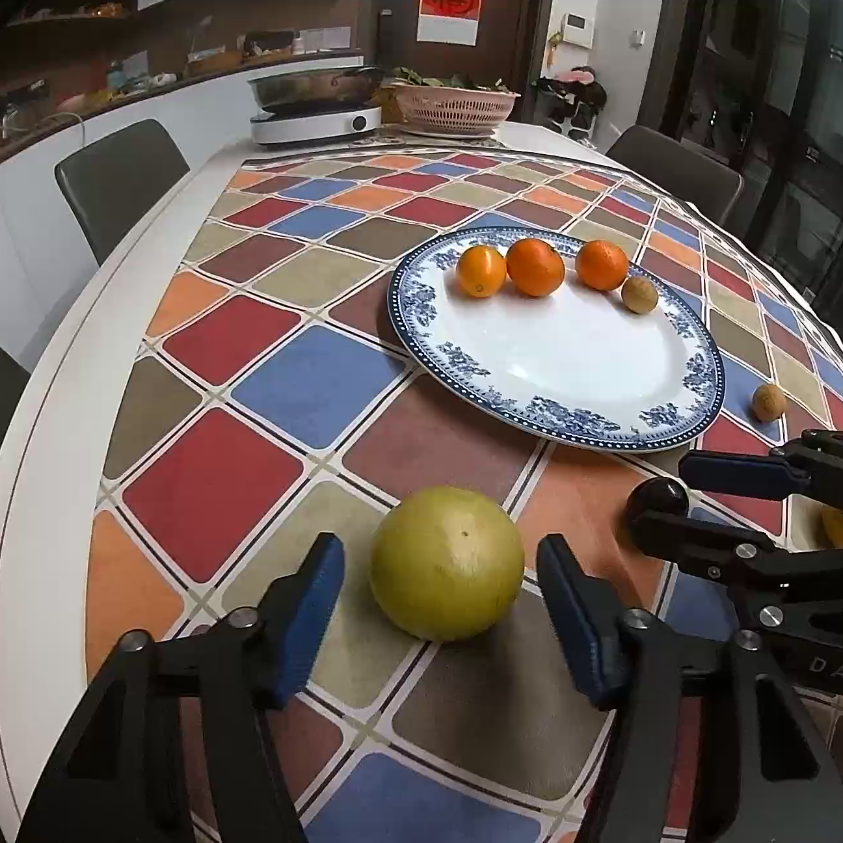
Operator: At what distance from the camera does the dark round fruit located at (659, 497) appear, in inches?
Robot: 6
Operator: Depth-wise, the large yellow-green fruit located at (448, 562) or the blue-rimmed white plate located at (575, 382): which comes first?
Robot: large yellow-green fruit
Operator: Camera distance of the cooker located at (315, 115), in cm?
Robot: 47
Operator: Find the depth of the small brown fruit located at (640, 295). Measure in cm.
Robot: 24
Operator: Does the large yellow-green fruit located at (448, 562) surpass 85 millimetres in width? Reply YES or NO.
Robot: NO
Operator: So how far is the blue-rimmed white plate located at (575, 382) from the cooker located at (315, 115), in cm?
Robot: 63
